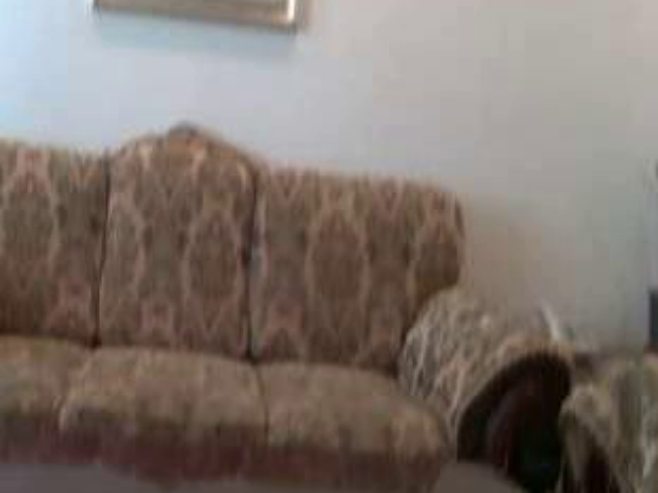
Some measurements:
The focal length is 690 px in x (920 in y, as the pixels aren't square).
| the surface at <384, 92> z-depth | 112.4 inches. |
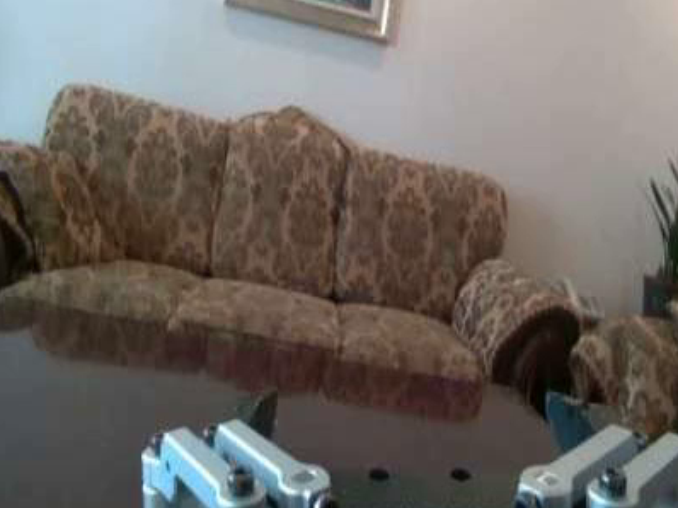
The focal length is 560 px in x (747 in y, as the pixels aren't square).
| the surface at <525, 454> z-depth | 46.6 inches. |
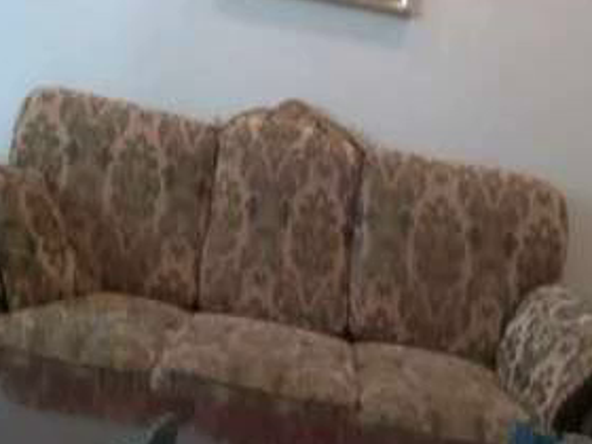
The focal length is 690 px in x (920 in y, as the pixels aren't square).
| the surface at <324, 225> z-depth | 98.8 inches. |
